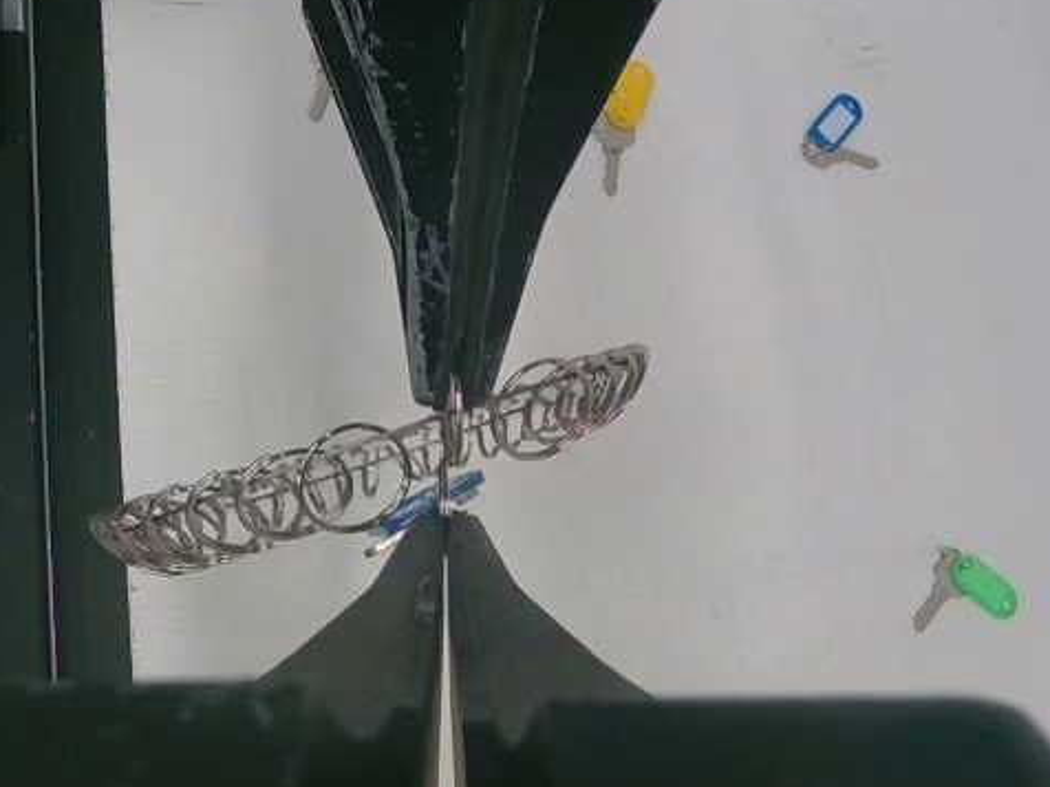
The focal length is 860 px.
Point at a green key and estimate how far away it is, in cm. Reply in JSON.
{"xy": [982, 585], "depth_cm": 49.6}
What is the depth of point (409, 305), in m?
0.140
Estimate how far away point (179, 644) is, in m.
0.408
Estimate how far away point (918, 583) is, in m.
0.495
